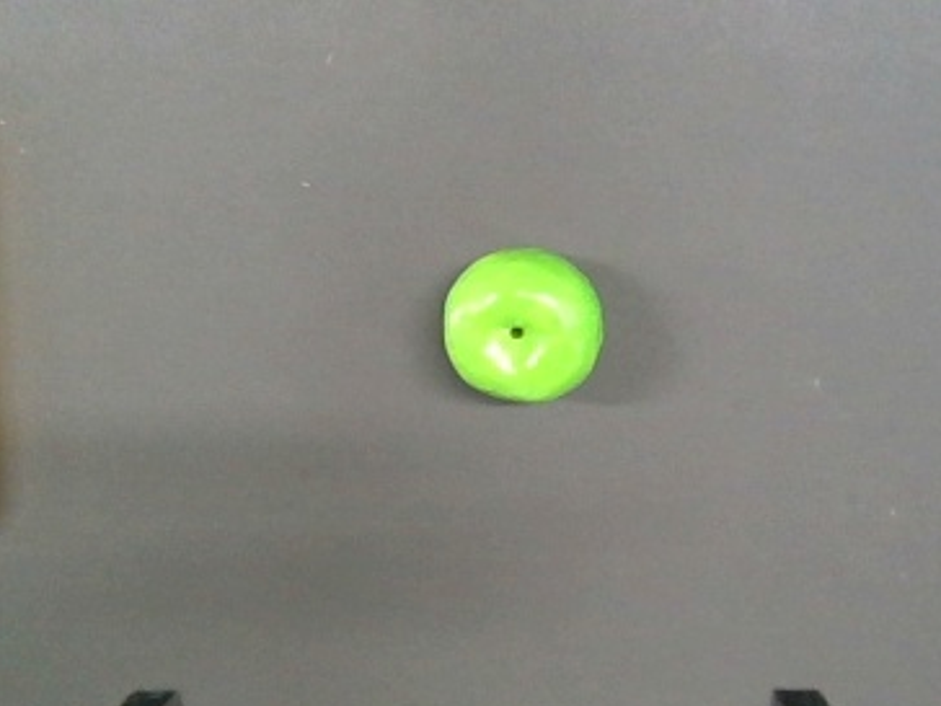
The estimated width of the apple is 7.5 cm.
